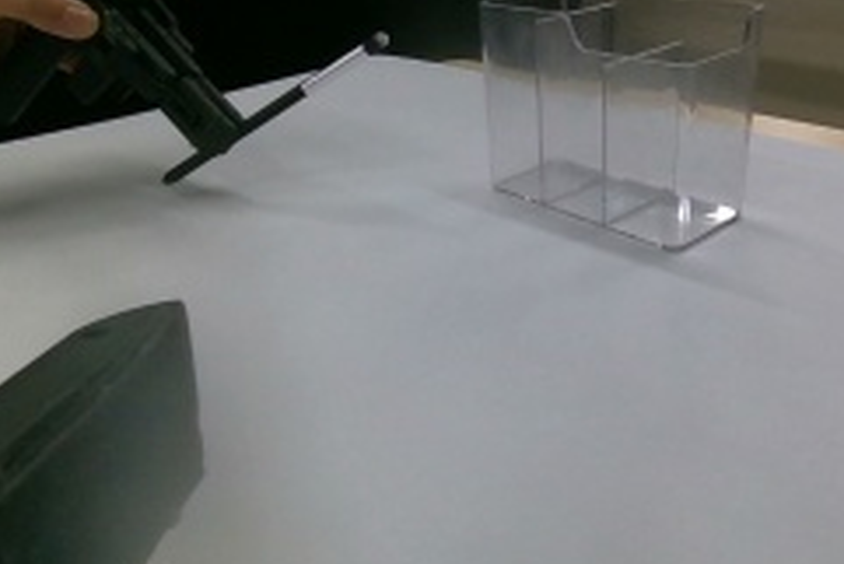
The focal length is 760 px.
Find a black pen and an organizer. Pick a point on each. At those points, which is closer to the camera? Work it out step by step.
Black pen: at (257, 117), depth ≈ 43.0 cm
Organizer: at (618, 68), depth ≈ 32.7 cm
Compare the depths: 32.7 < 43.0
Closer to the camera: organizer
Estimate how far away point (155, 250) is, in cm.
38.5
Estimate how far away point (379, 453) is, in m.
0.24
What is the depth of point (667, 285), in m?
0.32
